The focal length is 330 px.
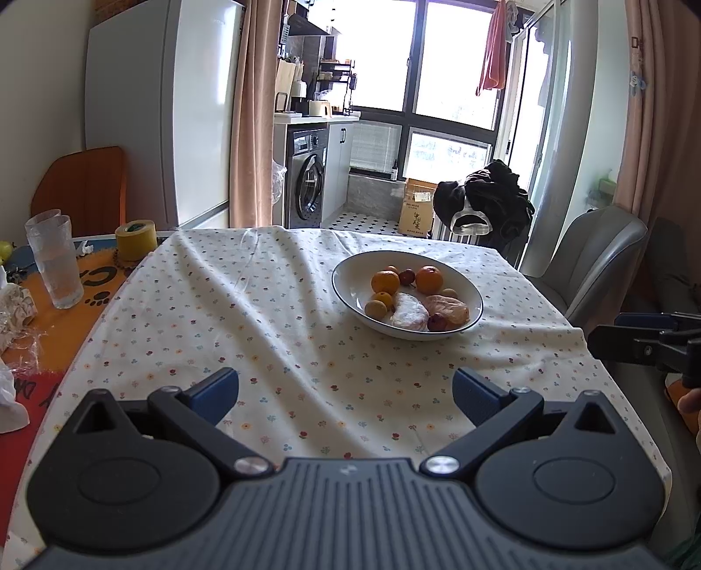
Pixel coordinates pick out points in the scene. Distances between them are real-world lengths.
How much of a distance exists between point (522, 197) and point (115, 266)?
4.688 ft

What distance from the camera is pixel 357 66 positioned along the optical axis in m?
2.460

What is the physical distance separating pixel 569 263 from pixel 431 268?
41.47 inches

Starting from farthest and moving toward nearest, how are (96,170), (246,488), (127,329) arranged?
(96,170) > (127,329) > (246,488)

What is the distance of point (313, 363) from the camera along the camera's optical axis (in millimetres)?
344

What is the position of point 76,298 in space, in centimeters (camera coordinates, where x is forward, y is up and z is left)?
(36.5, -1.0, 40.7)

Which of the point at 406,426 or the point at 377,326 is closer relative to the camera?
the point at 406,426

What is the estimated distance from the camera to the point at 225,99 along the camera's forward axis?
101.7 centimetres

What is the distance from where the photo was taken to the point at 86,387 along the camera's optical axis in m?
0.251

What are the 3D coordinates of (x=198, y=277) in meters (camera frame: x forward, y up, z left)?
(0.445, 0.022, 0.219)

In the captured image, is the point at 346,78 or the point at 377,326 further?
the point at 346,78

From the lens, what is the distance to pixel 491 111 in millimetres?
2261

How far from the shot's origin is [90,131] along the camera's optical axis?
85.6cm

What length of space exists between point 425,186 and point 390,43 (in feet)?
4.584

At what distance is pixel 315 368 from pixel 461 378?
233mm

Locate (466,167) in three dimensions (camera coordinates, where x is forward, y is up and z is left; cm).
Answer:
(265.2, 112.4, -107.8)

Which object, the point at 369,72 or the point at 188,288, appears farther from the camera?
the point at 369,72

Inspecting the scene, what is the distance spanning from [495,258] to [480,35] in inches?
100.71

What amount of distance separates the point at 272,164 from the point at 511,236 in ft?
3.772

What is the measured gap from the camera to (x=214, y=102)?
38.04 inches

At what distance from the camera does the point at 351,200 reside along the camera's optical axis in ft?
9.765

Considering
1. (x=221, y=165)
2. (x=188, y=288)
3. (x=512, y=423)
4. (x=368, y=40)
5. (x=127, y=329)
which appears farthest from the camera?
(x=368, y=40)

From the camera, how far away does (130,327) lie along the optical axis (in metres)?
0.340
